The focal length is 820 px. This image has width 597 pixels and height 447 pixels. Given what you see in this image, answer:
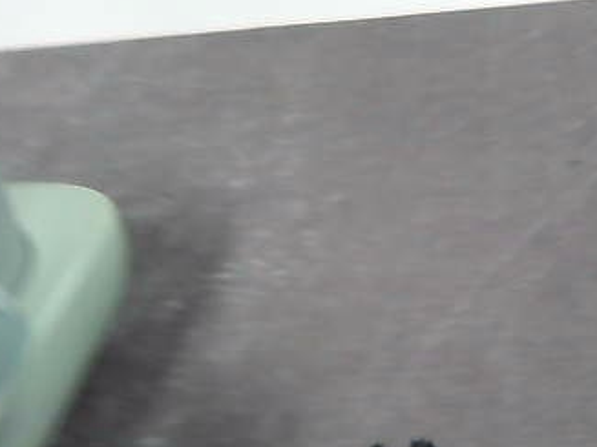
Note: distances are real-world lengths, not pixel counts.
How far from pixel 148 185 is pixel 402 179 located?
14.9cm

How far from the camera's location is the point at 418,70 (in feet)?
1.916

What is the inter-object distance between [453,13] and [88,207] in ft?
1.404

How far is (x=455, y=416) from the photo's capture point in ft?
0.936

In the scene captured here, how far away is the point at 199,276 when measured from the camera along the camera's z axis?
39.6 cm

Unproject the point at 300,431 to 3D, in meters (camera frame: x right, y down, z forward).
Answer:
(0.000, 0.075, 0.294)

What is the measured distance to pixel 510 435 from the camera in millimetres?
272

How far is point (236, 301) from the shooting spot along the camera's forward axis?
1.221 feet

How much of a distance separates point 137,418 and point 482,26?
1.468ft

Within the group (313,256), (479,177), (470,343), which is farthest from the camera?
(479,177)

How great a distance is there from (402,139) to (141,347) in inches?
8.36

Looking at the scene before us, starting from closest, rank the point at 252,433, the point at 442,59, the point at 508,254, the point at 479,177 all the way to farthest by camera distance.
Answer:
the point at 252,433
the point at 508,254
the point at 479,177
the point at 442,59

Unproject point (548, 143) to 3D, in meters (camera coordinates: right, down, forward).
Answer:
(0.140, -0.046, 0.454)

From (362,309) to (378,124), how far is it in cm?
19.2

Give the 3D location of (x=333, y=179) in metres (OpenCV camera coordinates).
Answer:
(0.019, -0.024, 0.459)

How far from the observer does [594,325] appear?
314 mm

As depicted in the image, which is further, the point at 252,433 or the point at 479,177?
the point at 479,177

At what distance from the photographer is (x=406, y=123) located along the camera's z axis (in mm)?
510

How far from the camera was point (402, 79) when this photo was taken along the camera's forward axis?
1.886 feet

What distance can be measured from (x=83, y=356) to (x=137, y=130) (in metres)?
0.279

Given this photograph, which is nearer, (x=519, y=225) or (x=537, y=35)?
(x=519, y=225)

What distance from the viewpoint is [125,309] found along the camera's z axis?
15.02 inches

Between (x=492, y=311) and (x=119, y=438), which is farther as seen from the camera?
(x=492, y=311)
